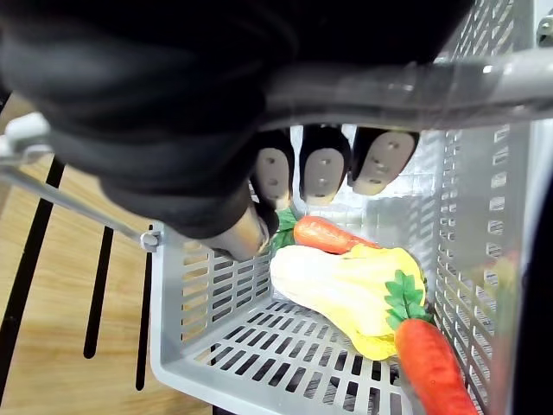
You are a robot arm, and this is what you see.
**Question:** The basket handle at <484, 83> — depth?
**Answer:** around 2.1 in

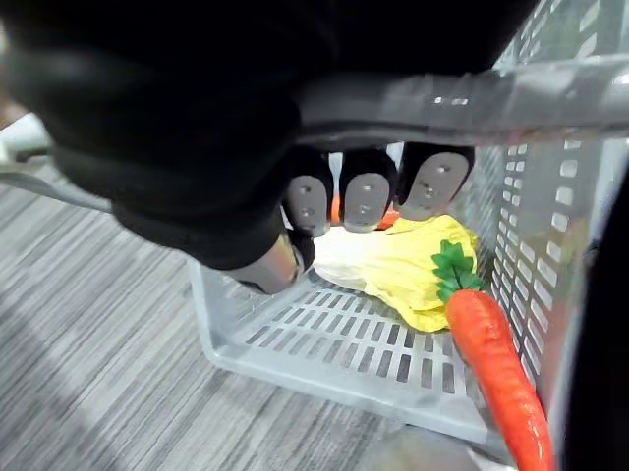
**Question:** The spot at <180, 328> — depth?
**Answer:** around 30.8 in

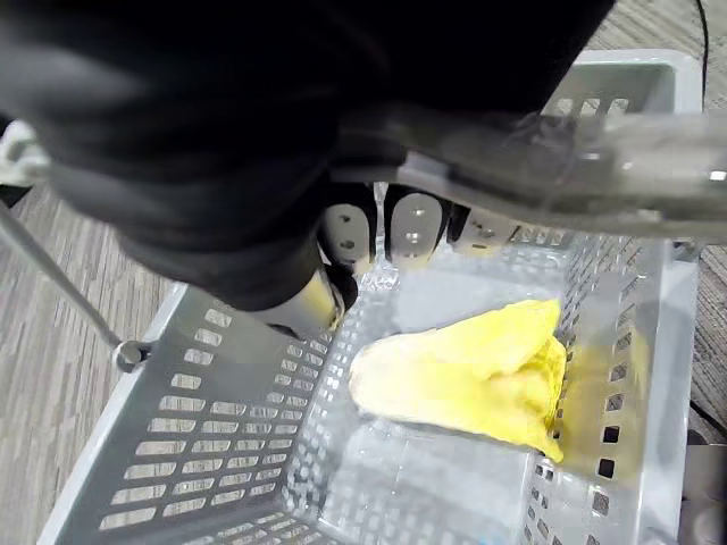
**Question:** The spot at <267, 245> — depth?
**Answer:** around 2.5 in

